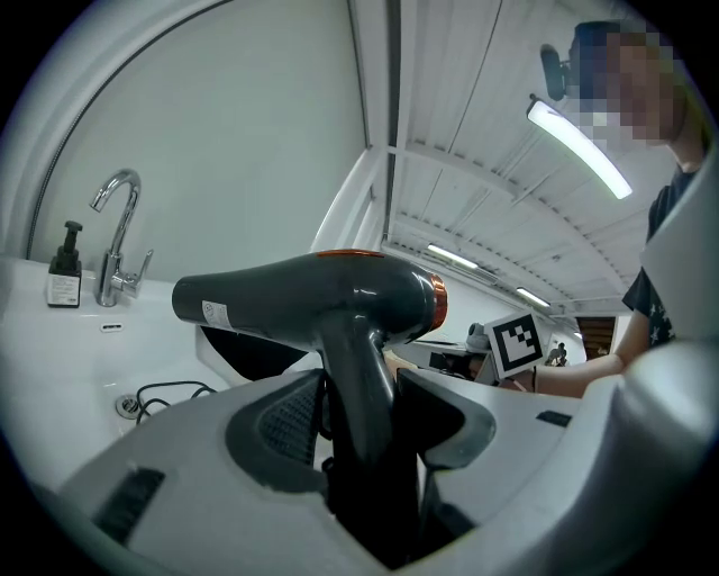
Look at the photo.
Query: So how far away from us is the dryer seen at x=308, y=298 in this picture in m? A rough figure will do.
Result: It's about 0.1 meters away.
